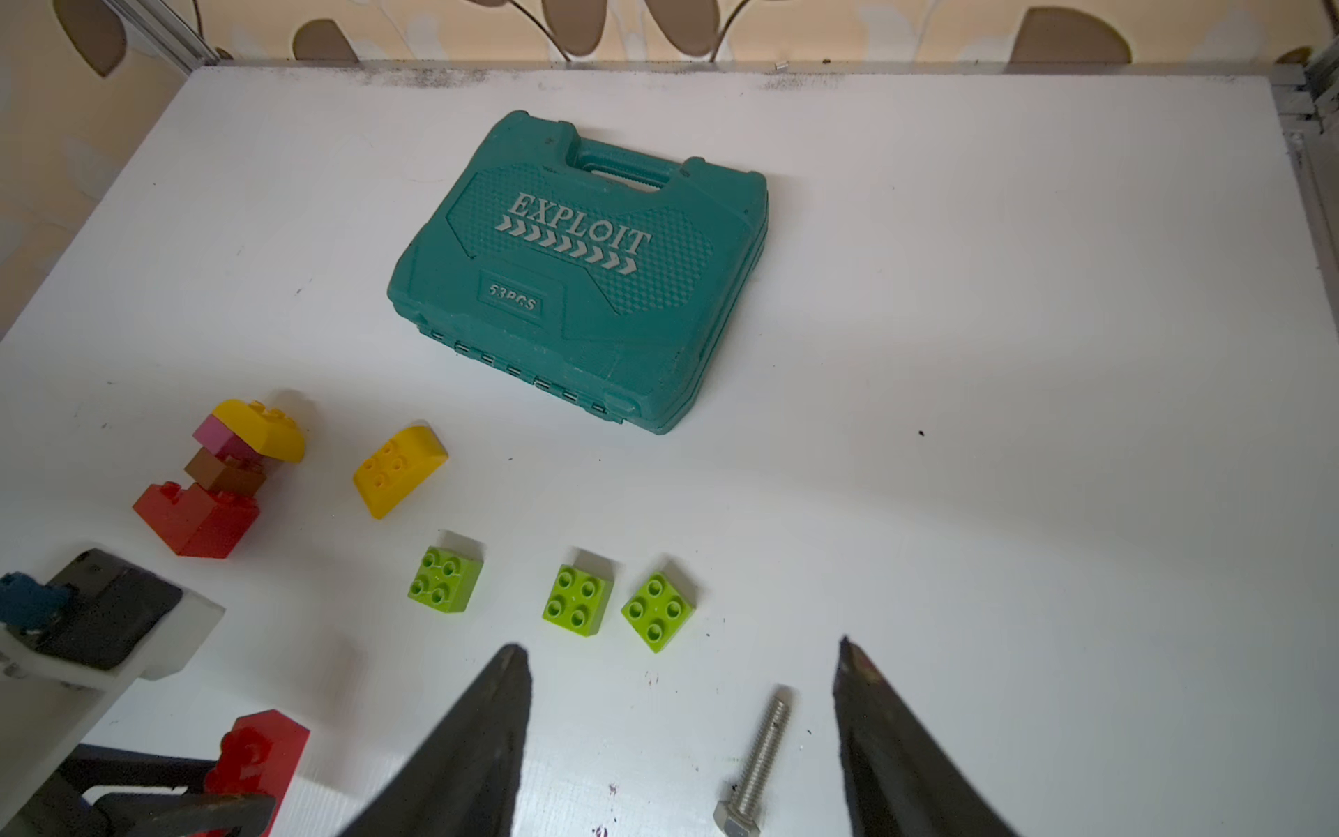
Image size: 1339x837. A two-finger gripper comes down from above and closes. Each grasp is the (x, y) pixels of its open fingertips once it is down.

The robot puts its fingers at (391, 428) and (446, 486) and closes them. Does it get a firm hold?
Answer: Yes

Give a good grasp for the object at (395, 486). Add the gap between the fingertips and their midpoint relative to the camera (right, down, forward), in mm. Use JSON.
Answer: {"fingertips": [[375, 444], [432, 499]], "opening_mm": 71, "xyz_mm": [-208, 42, 350]}

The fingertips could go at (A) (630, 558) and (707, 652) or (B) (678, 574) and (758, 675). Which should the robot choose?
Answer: A

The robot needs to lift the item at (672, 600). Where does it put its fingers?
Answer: [[628, 647], [690, 576]]

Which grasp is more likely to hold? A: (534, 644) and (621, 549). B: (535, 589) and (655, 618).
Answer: A

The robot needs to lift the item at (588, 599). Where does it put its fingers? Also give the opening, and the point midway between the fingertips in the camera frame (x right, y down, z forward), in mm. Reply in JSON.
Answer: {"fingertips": [[564, 650], [593, 552]], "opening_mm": 57, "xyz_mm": [-65, 114, 303]}

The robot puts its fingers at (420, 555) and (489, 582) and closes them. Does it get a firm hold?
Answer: Yes

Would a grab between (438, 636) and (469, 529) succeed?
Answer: Yes

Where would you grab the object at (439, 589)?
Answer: [[415, 568], [483, 592]]

